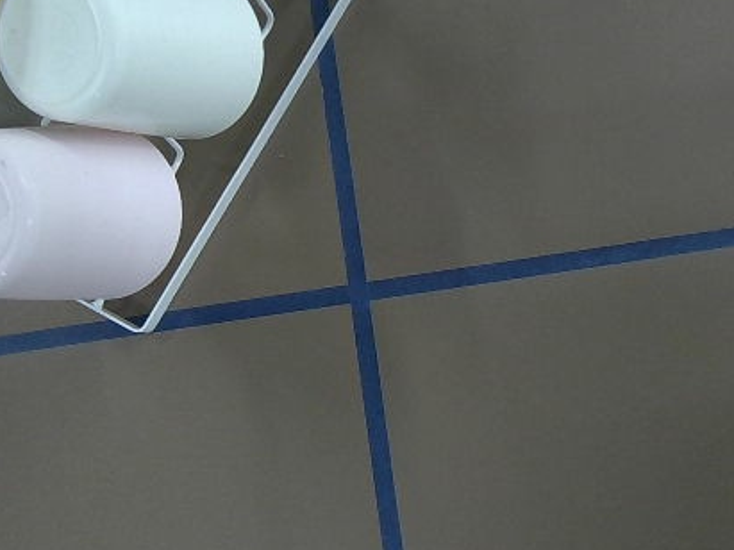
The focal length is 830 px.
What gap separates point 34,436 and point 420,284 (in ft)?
0.694

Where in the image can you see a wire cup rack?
[254,152]

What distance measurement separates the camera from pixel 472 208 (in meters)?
0.432

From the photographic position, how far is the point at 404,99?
0.441 m

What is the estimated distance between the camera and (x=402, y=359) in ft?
1.404

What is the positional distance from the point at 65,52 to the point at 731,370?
1.107 feet

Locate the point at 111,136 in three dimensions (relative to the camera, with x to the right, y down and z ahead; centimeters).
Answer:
(-10.0, -5.4, 33.1)

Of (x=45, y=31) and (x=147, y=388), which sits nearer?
(x=45, y=31)

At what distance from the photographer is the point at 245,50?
0.344 m

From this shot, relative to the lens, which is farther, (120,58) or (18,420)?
(18,420)

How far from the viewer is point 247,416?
0.432m

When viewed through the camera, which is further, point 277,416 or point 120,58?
point 277,416

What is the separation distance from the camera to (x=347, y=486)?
1.392 ft

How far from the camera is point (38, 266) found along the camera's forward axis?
0.973ft

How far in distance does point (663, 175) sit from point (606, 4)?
9.9cm

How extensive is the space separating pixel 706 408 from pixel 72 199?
311mm

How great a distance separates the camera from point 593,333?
0.421 m

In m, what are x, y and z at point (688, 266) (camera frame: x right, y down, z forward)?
(0.166, -0.004, 0.419)
